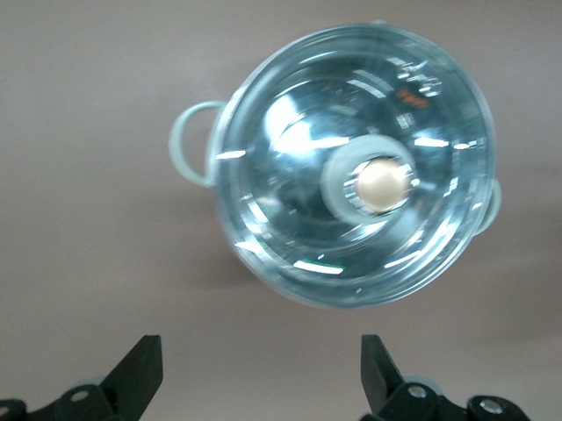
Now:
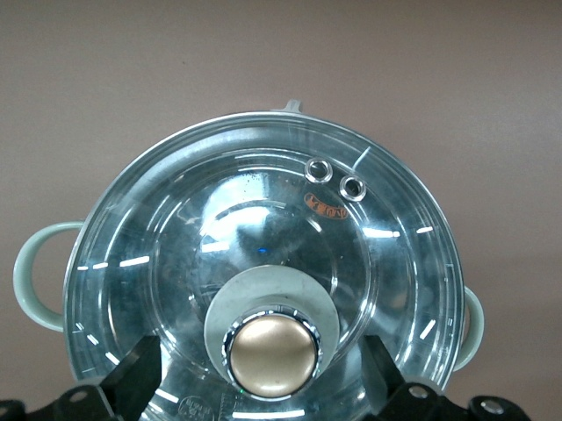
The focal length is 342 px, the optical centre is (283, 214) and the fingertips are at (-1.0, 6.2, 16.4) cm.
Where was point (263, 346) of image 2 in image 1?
[377, 179]
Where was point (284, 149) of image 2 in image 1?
[380, 55]
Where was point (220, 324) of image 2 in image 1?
[339, 172]
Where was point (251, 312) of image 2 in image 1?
[365, 160]
